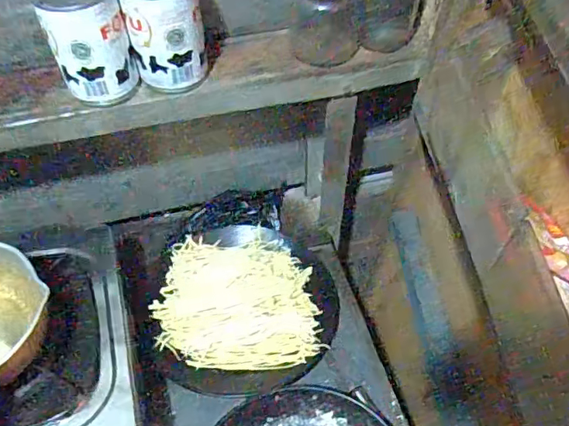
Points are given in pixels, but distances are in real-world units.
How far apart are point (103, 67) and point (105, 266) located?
22.6 centimetres

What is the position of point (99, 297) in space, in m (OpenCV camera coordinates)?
(-0.216, 0.100, 0.585)

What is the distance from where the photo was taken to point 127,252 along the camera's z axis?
70.7 centimetres

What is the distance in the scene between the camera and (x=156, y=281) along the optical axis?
70.5cm

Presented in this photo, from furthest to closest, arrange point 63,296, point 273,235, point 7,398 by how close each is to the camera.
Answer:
1. point 273,235
2. point 63,296
3. point 7,398

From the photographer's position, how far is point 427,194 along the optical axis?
0.693 m

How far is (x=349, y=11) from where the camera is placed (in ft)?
1.862

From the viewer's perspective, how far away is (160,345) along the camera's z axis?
25.79 inches

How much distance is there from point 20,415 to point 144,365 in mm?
177

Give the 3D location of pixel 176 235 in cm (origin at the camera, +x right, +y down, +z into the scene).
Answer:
(-15.8, 3.7, 74.2)

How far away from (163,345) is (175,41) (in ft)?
1.216

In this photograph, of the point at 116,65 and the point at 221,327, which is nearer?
the point at 116,65

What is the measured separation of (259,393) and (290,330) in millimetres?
97

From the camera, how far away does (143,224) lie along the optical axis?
2.403 ft

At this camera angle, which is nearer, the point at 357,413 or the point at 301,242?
the point at 357,413

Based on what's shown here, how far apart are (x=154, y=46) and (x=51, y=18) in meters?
0.091

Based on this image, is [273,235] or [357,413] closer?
[357,413]

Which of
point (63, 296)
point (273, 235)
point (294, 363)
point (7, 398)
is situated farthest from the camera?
point (273, 235)

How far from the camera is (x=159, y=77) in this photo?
547 mm

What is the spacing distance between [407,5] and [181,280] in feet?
1.453

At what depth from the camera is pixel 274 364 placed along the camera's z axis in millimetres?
639

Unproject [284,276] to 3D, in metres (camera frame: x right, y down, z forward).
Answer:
(-0.001, 0.094, 0.714)

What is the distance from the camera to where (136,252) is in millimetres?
713
